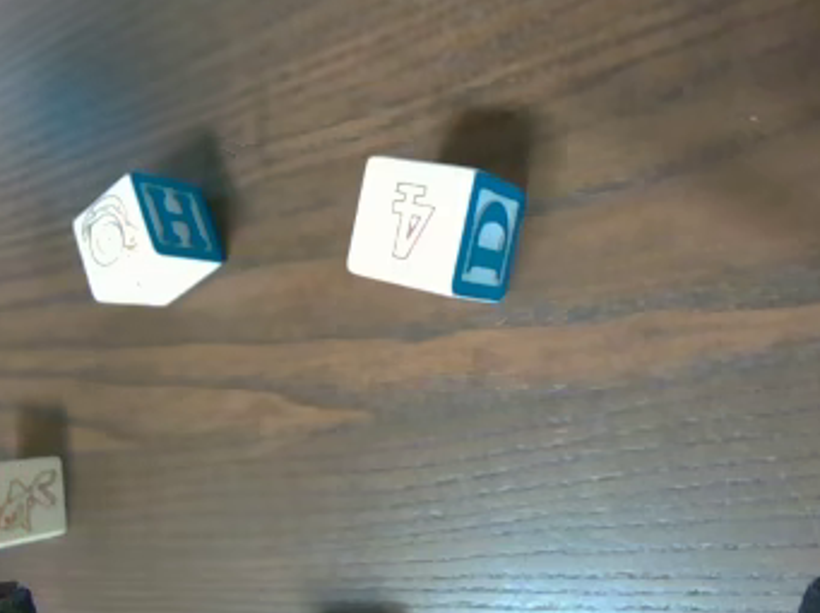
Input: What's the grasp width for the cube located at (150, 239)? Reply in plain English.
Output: In reality, the cube located at (150, 239) is 4.2 centimeters wide.
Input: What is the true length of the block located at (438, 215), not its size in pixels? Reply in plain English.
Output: From one end to the other, the block located at (438, 215) is roughly 4.0 centimeters.
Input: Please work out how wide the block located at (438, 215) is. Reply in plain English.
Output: Edge to edge, the block located at (438, 215) spans 2.9 centimeters.
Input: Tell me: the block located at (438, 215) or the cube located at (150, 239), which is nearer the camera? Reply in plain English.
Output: In this photo, of the block located at (438, 215) and the cube located at (150, 239), the one closer to the camera is the block.
